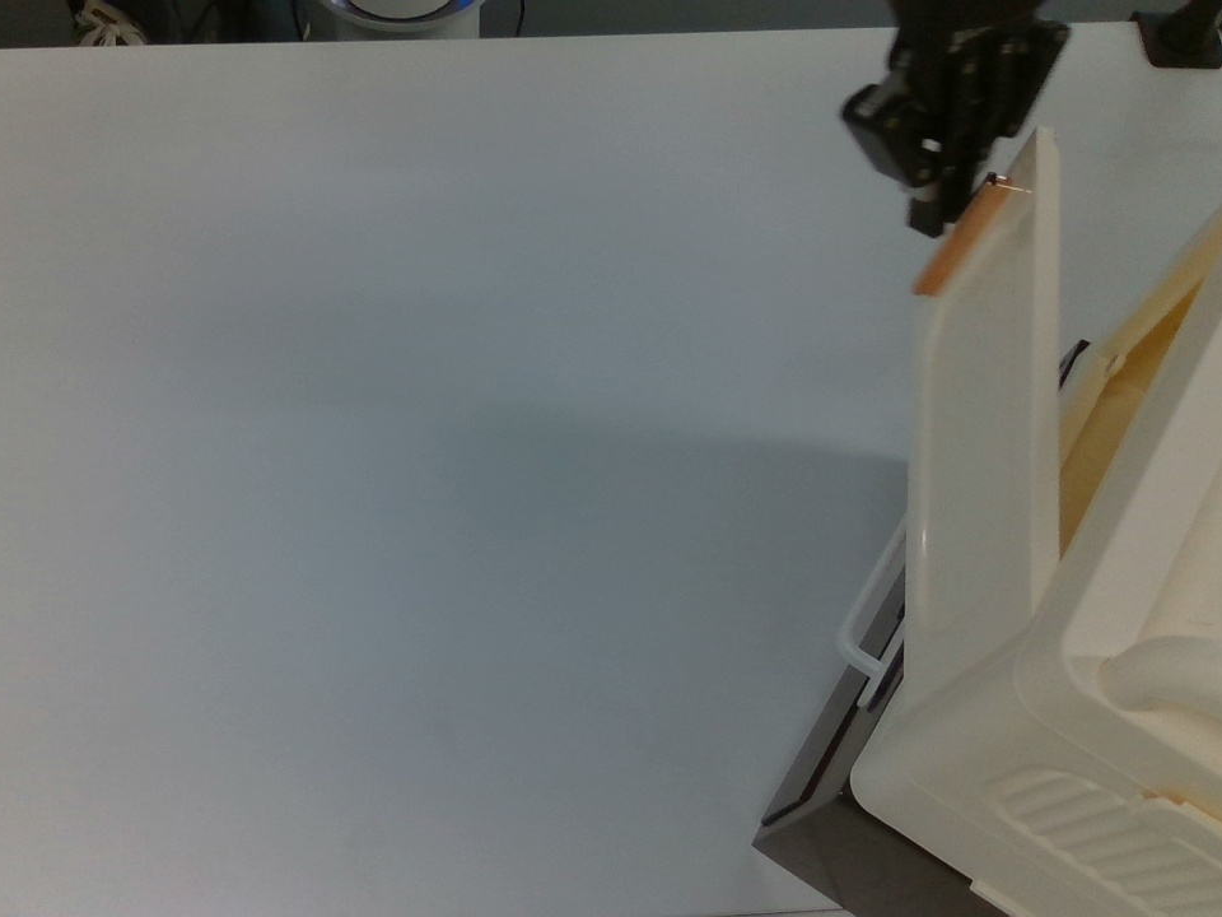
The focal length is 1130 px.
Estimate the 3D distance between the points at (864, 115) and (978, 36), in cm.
6.5
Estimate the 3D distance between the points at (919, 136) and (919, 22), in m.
0.078
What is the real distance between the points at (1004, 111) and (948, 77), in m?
0.049
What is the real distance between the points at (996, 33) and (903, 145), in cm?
6.8
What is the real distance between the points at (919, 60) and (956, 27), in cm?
2.1
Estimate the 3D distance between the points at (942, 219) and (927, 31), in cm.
11.4
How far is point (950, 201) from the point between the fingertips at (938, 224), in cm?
1.3
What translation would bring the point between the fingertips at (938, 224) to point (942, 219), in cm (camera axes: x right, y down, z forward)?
-0.5, 0.1, -1.8
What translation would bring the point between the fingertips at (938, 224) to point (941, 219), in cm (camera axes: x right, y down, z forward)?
-0.6, 0.1, -1.9
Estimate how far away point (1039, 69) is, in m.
0.579
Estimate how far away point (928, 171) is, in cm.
58.5
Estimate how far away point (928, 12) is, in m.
0.518
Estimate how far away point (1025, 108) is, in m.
0.591
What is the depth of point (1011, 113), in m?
0.587
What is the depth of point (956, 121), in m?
0.559
